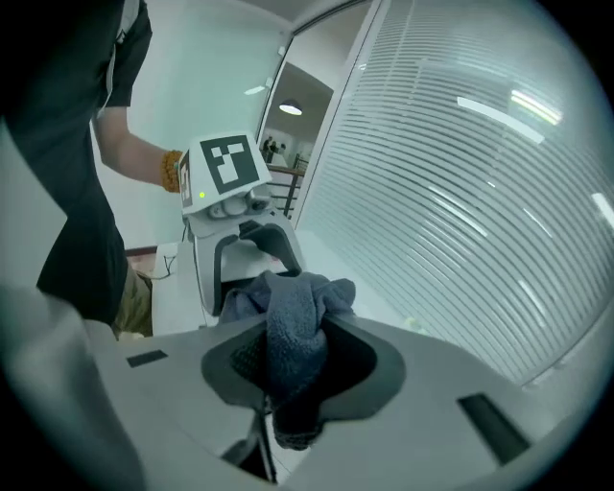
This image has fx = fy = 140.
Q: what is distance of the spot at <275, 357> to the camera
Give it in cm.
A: 7.1 cm from the camera.
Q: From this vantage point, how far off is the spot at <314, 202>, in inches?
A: Around 25.0 in.
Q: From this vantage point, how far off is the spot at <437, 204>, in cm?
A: The spot at <437, 204> sits about 29.2 cm away.
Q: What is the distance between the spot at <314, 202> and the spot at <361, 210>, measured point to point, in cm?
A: Roughly 23.6 cm in a straight line.
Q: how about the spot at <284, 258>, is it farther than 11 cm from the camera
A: Yes.
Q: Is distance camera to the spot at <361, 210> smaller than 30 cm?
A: No.
